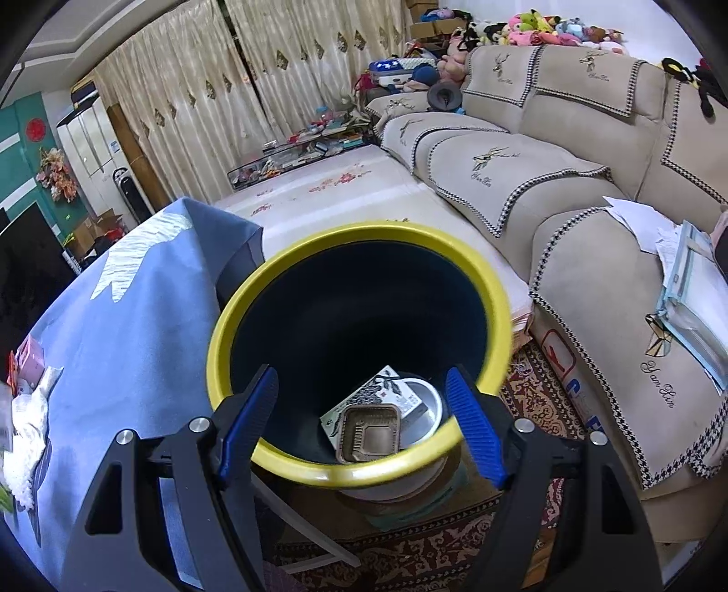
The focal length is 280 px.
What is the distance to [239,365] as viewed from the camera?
0.724 ft

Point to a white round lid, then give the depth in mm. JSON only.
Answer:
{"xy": [432, 412], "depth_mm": 308}

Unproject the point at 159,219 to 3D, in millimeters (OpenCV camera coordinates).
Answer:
(-293, -114, 316)

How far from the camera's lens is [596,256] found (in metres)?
0.435

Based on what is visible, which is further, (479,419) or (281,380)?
(281,380)

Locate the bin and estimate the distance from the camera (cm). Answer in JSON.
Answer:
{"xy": [255, 318], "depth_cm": 25.5}

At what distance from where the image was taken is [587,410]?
0.515 m

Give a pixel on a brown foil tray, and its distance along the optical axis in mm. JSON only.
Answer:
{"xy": [368, 432], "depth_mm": 292}

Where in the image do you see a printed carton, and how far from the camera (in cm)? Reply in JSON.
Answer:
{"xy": [364, 391], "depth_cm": 33.3}

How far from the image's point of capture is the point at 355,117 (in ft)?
6.911

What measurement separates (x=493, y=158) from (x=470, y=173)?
0.341 feet

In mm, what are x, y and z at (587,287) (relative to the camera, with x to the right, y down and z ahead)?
(479, -23, 451)

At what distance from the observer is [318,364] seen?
32.9 centimetres

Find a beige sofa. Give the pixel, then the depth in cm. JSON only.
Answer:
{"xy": [591, 227], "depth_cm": 46.7}

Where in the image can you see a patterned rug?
(455, 547)

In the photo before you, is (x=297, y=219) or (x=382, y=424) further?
(x=297, y=219)

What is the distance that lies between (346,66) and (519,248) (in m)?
2.336

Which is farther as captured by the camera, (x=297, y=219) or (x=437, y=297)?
(x=297, y=219)

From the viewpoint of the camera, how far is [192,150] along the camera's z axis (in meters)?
2.037

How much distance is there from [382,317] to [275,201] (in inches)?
63.55

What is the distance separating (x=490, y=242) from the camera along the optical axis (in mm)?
869

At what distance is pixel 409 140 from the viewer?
1264 mm

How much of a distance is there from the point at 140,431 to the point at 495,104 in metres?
1.835
